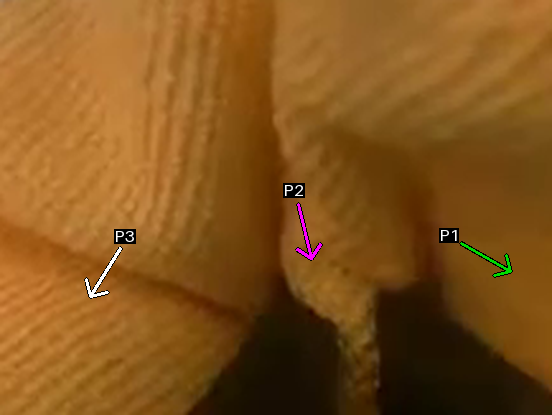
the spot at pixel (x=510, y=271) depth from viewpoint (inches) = 3.8
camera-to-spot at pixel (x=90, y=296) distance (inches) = 4.0
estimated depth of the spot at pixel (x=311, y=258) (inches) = 3.9
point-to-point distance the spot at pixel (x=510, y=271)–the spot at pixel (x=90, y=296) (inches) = 2.0
